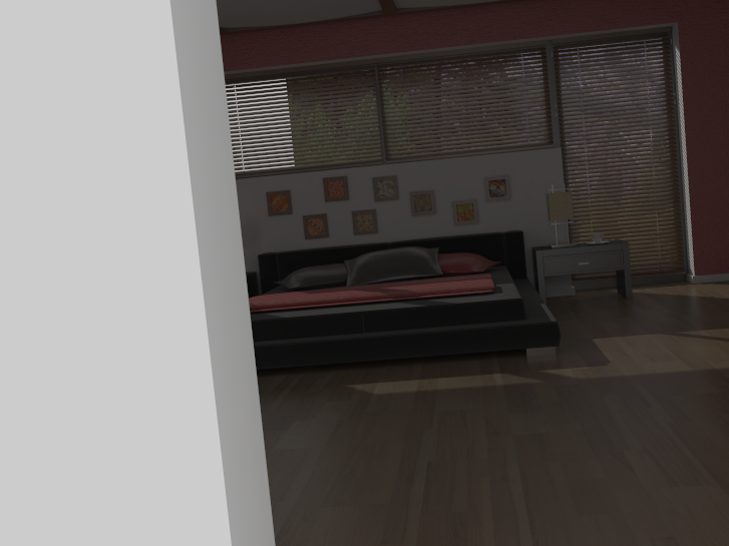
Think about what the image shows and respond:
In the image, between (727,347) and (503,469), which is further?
(727,347)

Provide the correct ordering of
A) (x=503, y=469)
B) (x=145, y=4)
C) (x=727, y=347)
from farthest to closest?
(x=727, y=347) > (x=503, y=469) > (x=145, y=4)

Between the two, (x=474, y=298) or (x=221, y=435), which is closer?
(x=221, y=435)

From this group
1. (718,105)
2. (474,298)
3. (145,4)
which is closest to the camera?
(145,4)

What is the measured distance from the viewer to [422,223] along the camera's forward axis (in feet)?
23.9

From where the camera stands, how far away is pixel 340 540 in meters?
2.52

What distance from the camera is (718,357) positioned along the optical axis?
437 cm

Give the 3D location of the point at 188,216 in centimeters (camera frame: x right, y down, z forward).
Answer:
(-20, -6, 102)

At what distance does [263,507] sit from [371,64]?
21.8 feet

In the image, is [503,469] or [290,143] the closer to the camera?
[503,469]

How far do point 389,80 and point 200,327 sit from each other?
673 centimetres

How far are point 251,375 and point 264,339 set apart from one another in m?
3.98

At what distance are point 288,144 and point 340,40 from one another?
0.98 metres

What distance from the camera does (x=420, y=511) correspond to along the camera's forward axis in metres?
2.68

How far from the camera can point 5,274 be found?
1048mm

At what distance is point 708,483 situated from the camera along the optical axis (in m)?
2.66

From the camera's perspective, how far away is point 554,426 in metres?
3.45

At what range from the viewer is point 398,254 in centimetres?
660

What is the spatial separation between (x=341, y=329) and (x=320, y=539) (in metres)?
2.58

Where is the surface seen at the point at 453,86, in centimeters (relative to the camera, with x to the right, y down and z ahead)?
(75, -157, 747)

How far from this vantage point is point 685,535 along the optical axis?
2.30 metres

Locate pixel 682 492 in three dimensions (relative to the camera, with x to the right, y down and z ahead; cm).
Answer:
(94, 65, 261)

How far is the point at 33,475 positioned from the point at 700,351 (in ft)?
13.4
